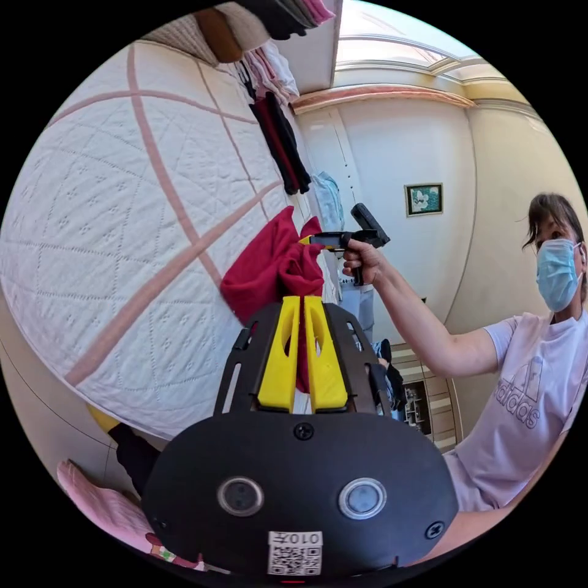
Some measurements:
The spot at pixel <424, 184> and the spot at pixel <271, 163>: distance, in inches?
95.4 inches
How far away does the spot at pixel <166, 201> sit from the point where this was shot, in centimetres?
11.2 centimetres
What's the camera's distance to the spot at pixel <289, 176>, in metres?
0.463 metres
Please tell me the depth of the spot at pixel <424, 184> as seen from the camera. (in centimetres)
158.7 centimetres
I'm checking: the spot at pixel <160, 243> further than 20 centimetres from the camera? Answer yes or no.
no
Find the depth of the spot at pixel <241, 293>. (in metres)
0.180 metres
